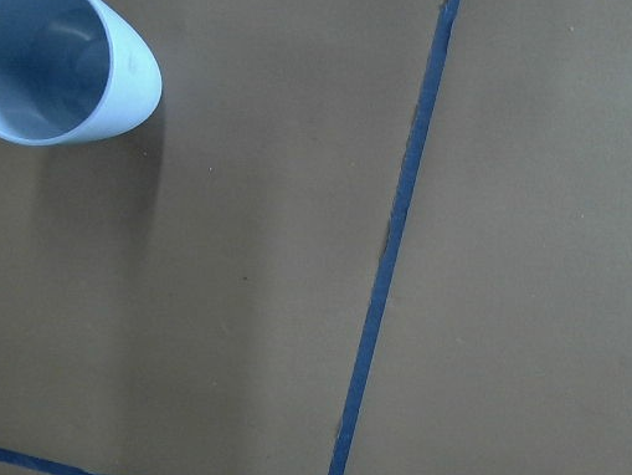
viewer distance to the surface at (307, 285)	14.5 inches.
the surface at (127, 93) z distance from camera	11.2 inches.
the surface at (139, 45) z distance from camera	11.8 inches.
3D distance between the surface at (127, 93) and the surface at (307, 285)	6.3 inches.
distance camera to the surface at (51, 190)	14.5 inches.
the surface at (86, 29) distance from viewpoint	13.0 inches.
the surface at (164, 111) range from camera	14.0 inches.
